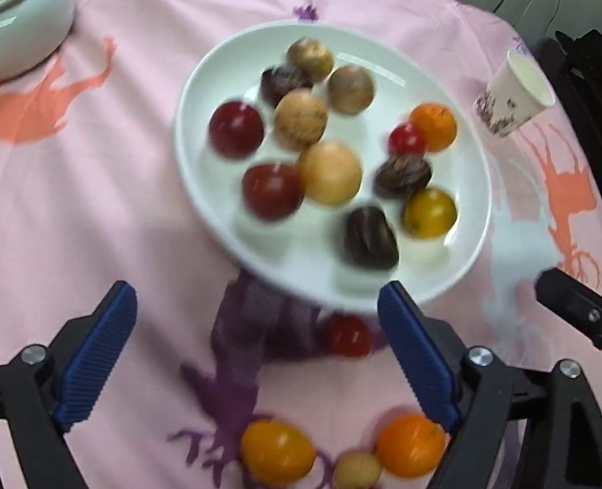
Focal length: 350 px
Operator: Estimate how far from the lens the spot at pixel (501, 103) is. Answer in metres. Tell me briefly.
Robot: About 0.293 m from the camera.
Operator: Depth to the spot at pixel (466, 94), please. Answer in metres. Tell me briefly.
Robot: I'd estimate 0.348 m.
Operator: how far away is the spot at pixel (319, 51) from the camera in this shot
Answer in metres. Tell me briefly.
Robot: The depth is 0.263 m.
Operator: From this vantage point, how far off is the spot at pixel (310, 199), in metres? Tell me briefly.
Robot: 0.235 m from the camera.
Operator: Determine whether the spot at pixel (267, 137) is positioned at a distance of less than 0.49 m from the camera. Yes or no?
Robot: yes
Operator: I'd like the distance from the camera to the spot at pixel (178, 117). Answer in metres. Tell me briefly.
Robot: About 0.205 m.
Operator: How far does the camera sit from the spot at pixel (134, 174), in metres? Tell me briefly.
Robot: 0.216 m.
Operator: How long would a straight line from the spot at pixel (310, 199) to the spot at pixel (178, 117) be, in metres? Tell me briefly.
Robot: Approximately 0.104 m.
